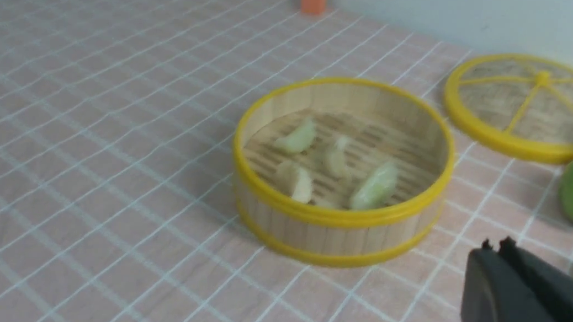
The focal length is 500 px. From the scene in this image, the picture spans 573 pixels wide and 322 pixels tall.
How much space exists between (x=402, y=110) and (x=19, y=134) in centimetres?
45.2

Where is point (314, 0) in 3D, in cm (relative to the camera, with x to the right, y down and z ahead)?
(4.7, -26.9, 84.3)

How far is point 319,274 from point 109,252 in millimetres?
197

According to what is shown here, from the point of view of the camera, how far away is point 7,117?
2.088 ft

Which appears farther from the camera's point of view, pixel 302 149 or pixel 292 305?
pixel 302 149

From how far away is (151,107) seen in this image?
0.649 m

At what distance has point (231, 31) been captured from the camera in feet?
2.654

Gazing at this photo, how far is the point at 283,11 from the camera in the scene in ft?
2.831

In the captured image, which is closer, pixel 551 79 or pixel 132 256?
pixel 132 256

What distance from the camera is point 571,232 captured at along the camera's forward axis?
0.484 meters

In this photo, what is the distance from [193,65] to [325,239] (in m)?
0.400

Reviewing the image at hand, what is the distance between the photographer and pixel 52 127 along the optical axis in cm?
62.0

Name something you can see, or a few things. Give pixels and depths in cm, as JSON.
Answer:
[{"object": "steamer", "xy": [344, 215], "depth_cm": 41.3}]

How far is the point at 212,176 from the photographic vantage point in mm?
548

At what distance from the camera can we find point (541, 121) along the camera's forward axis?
58.6 centimetres

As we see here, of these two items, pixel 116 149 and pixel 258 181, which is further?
pixel 116 149

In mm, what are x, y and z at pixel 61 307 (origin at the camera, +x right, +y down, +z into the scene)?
(-189, 124, 427)

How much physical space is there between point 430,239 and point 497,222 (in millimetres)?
74
